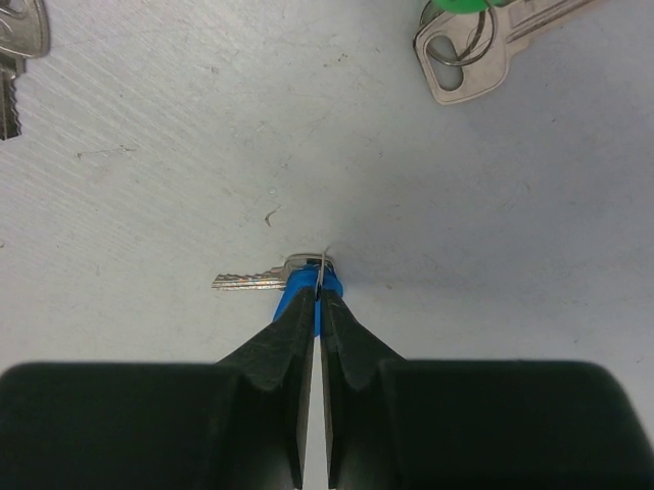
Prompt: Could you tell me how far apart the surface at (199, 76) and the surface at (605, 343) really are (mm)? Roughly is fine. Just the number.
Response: 189

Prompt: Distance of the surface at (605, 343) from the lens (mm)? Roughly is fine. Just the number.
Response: 172

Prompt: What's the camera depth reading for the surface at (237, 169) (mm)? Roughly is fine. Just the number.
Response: 129

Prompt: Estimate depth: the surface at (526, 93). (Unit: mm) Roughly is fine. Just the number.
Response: 105

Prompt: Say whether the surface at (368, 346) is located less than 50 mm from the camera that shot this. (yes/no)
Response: no

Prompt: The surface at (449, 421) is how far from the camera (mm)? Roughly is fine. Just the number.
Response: 30

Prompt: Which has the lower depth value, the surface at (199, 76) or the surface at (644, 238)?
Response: surface at (199, 76)

